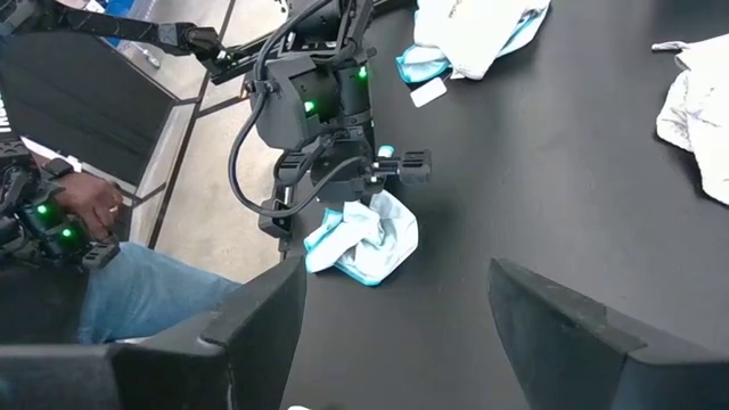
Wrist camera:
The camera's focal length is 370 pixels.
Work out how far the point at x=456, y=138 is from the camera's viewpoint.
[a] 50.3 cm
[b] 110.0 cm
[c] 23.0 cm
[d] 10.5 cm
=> a
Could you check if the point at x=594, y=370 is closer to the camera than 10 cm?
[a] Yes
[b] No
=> a
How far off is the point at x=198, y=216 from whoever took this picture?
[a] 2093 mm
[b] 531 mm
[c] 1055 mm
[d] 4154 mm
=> a
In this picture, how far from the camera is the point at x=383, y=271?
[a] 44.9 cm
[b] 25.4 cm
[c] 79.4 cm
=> a
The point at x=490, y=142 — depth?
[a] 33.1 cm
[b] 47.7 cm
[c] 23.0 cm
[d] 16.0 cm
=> b
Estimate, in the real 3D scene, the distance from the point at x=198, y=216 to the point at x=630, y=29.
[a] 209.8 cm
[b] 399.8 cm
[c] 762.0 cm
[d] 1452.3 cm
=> a
